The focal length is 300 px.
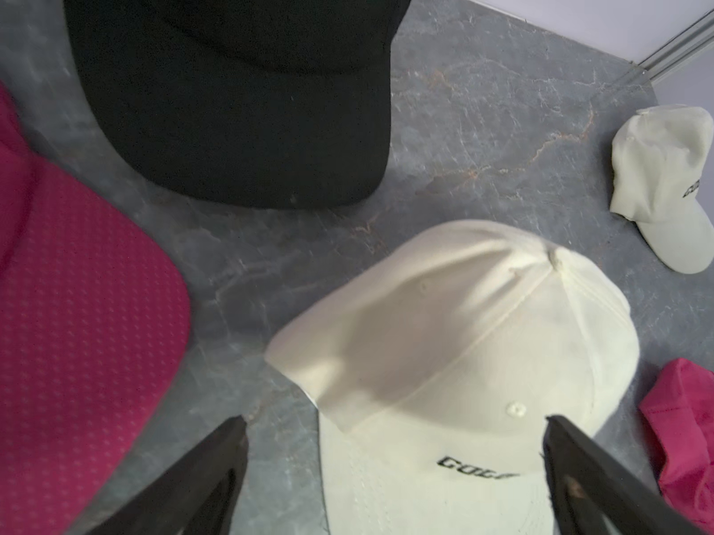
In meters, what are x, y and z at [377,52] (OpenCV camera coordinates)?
(0.016, -0.142, 0.210)

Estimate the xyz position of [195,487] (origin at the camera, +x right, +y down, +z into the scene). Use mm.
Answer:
(-38, 49, 77)

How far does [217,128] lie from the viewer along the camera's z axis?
0.568 ft

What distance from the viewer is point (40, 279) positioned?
0.148 metres

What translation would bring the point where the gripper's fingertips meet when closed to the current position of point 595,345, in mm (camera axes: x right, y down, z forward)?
(98, -16, 30)

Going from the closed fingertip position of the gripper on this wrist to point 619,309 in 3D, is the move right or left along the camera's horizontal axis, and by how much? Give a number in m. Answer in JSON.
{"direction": "right", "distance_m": 0.119}

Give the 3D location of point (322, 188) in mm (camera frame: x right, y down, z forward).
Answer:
(-20, -45, 186)

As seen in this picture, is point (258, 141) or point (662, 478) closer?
point (258, 141)

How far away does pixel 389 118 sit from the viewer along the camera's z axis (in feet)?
0.760

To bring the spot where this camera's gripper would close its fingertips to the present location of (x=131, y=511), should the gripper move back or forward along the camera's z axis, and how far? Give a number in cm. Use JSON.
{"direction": "back", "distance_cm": 2.9}

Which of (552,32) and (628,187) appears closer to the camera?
(628,187)

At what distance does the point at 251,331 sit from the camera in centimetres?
18.4

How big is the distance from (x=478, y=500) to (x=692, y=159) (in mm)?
429

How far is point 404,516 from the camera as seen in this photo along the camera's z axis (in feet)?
0.615

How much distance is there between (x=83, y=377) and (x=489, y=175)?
1.007 feet

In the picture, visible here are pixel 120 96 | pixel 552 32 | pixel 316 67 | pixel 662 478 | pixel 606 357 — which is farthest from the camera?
pixel 552 32

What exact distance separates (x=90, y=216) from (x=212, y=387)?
0.102 meters

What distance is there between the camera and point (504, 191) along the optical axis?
0.280m

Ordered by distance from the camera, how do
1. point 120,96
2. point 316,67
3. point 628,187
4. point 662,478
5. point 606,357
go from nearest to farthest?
point 606,357
point 120,96
point 316,67
point 662,478
point 628,187

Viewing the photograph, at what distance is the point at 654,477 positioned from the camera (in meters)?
0.266

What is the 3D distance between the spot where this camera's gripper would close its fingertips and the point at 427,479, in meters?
0.135

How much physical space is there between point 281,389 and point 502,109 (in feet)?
1.068

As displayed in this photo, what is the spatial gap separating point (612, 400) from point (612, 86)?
492 millimetres

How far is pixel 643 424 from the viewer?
277 millimetres

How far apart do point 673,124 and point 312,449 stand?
519 mm

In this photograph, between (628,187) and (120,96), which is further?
(628,187)

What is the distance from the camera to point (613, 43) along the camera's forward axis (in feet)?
1.452
